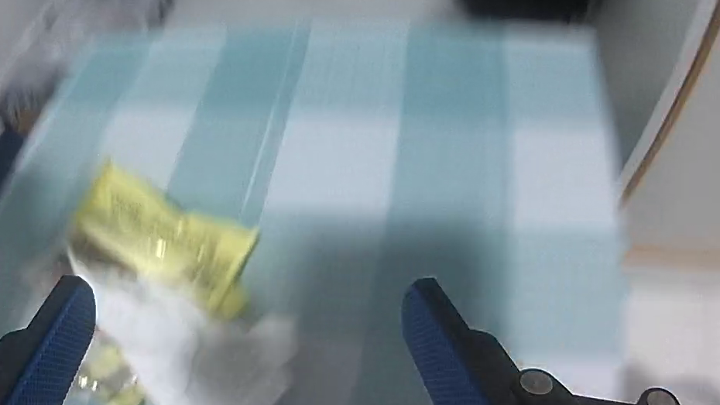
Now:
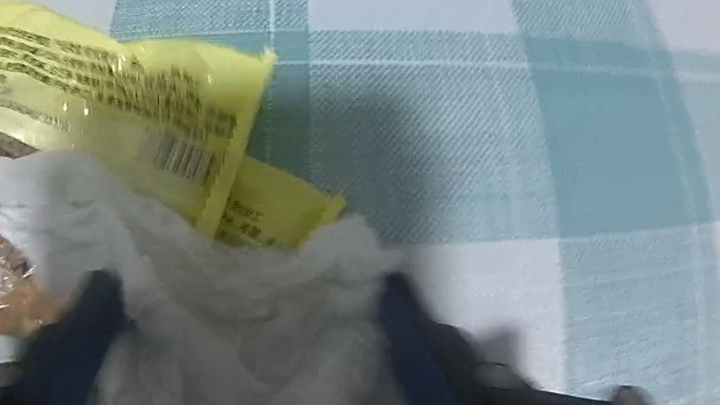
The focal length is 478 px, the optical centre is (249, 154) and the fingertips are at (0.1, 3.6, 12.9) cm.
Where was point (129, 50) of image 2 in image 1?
[184, 217]
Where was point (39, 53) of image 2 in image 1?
[138, 212]
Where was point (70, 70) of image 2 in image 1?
[153, 225]
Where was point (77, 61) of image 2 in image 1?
[157, 221]
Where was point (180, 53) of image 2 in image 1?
[208, 224]
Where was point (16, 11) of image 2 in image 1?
[127, 183]
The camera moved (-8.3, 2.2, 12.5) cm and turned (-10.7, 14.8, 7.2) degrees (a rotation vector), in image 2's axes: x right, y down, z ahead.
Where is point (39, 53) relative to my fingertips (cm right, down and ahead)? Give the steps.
Match in image 1: (138, 212)
Lens distortion: too large to triangulate
Estimated depth ≈ 14.0 cm
Right of the camera ≈ -6.8 cm
Down from the camera ≈ -3.2 cm
Offset = (right, down, depth) - fingertips = (-6.8, -3.2, 14.0) - (0.1, 3.6, 12.9) = (-6.9, -6.8, 1.1) cm
Between the fingers? no
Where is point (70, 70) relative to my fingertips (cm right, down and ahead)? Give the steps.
Match in image 1: (153, 225)
Lens distortion: too large to triangulate
Estimated depth ≈ 13.6 cm
Right of the camera ≈ -5.4 cm
Down from the camera ≈ -2.5 cm
Offset = (right, down, depth) - fingertips = (-5.4, -2.5, 13.6) - (0.1, 3.6, 12.9) = (-5.5, -6.1, 0.7) cm
Between the fingers? no
